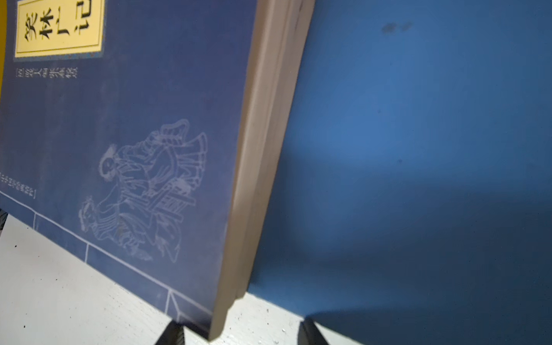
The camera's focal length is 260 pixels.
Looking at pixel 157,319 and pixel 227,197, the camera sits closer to pixel 227,197.
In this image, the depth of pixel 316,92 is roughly 11 cm.
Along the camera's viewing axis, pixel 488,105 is 9 cm out.
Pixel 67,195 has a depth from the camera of 11 cm.
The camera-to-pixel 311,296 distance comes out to 10 cm.
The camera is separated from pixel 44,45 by 12 cm.
